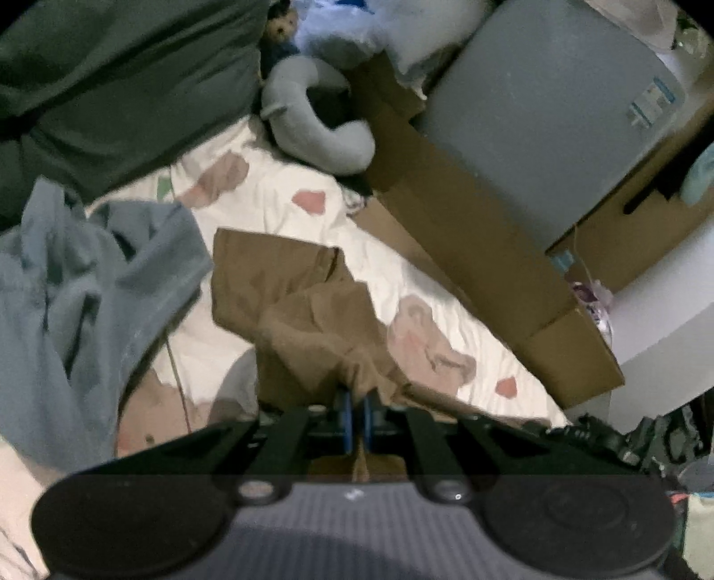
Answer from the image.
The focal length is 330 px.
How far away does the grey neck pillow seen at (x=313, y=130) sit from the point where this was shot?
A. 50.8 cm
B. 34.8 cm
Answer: A.
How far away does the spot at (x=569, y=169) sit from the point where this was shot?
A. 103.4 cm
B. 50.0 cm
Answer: B.
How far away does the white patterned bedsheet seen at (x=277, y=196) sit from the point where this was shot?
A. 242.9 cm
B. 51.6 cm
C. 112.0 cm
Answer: B.
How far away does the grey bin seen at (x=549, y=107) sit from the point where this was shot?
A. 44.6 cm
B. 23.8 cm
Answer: A.
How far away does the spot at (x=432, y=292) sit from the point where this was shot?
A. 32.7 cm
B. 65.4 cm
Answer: B.
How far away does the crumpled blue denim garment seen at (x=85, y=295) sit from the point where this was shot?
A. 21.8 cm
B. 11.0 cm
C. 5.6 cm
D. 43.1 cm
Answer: A.
